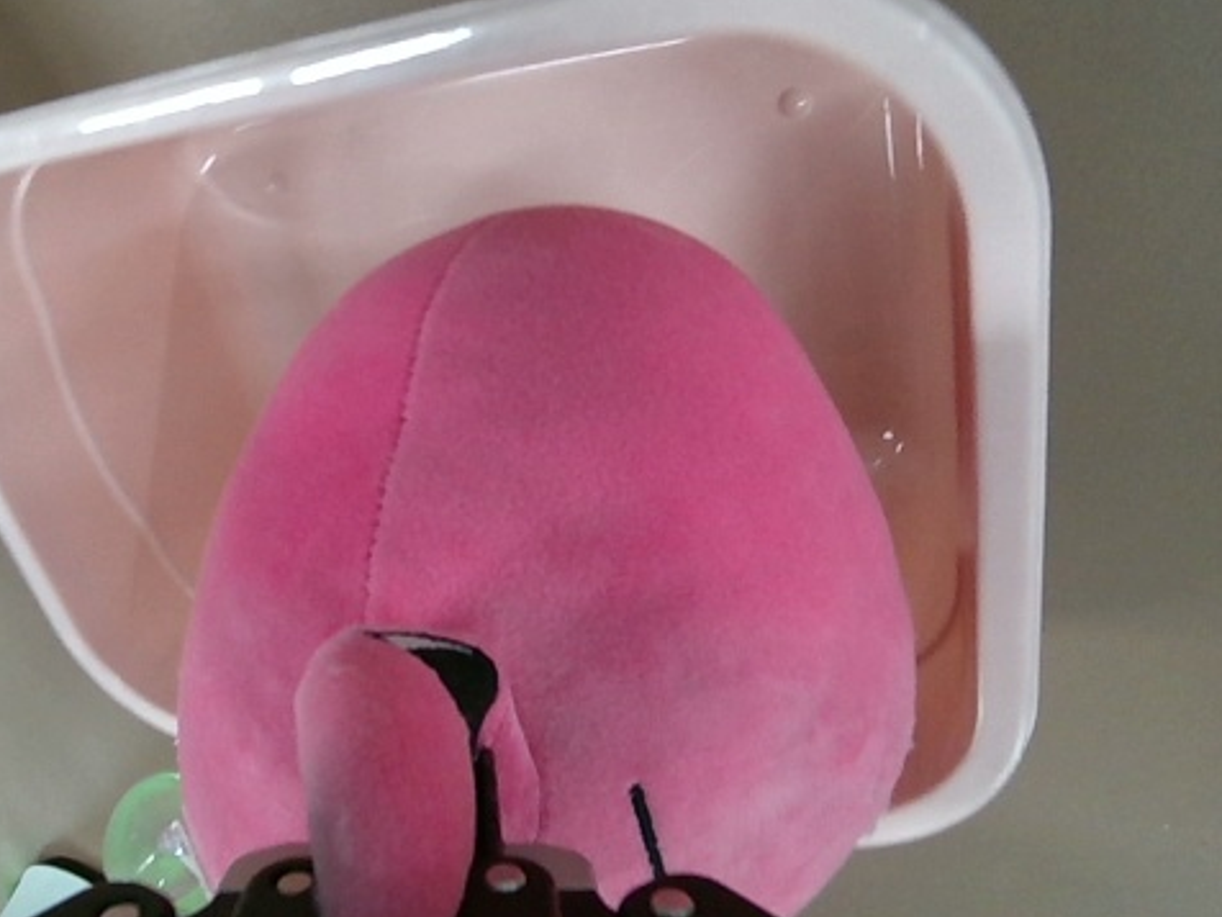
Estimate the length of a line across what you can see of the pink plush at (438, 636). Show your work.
Actual size ≈ 14.2 cm
Edges: (181, 728), (868, 484)
Size in pixels = √((868 - 181)² + (728 - 484)²) = 729 px
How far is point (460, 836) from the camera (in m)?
0.113
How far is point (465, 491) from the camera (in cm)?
17.0
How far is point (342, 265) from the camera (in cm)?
40.8
